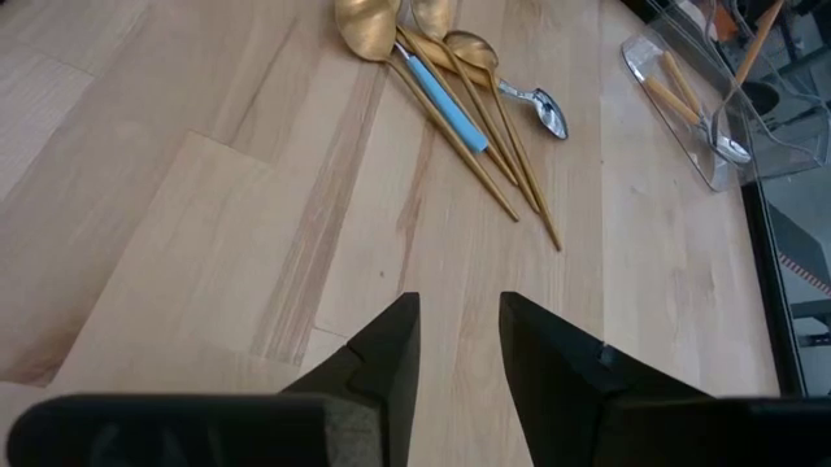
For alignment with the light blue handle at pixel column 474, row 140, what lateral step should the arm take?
The off-center distance of the light blue handle from the gripper centerline is 1.1 inches right.

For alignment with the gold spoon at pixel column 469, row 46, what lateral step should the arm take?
The off-center distance of the gold spoon at pixel column 469, row 46 from the gripper centerline is 1.1 inches right.

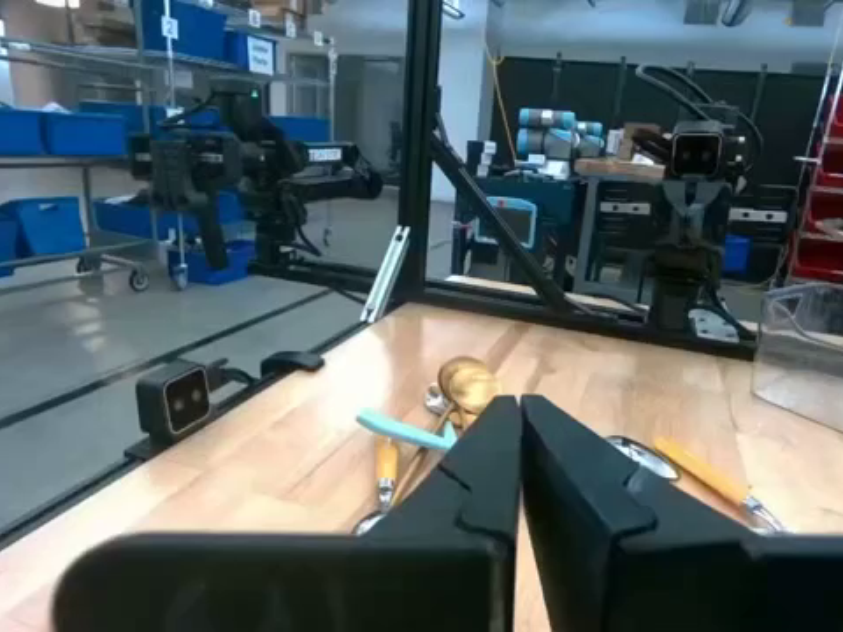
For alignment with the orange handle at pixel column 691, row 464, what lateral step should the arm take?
The off-center distance of the orange handle at pixel column 691, row 464 from the gripper centerline is 6.6 inches right.

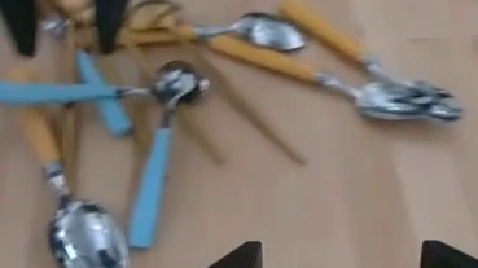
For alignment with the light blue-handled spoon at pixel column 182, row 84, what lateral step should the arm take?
The off-center distance of the light blue-handled spoon at pixel column 182, row 84 from the gripper centerline is 4.1 inches left.

